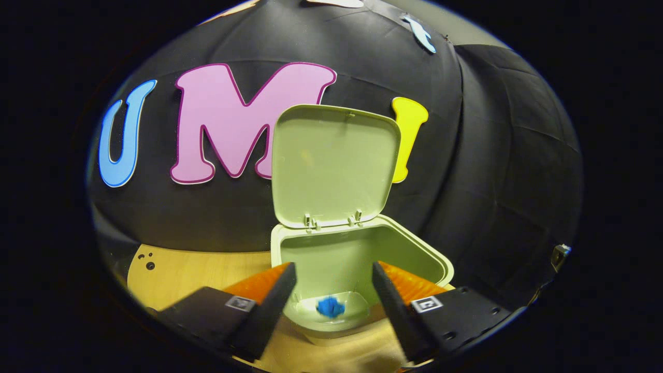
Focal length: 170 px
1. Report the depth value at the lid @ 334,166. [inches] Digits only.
8.6
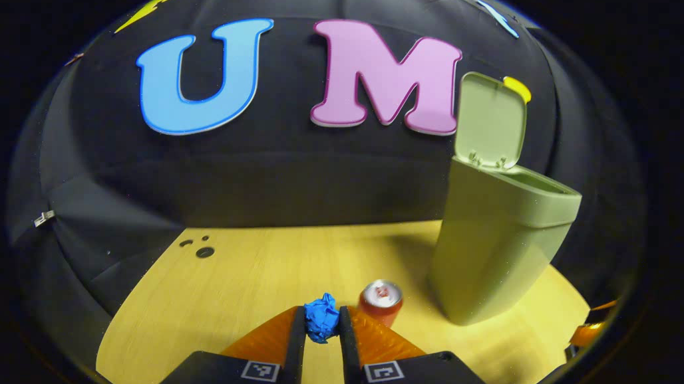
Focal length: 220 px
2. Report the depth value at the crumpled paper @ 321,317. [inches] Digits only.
4.4
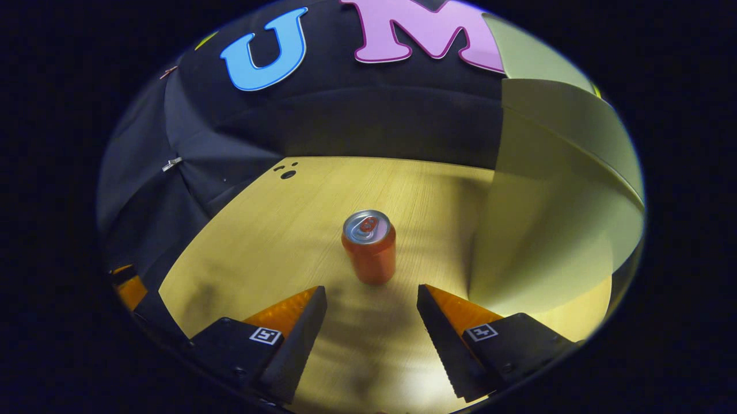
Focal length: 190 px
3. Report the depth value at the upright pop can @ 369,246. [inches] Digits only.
7.2
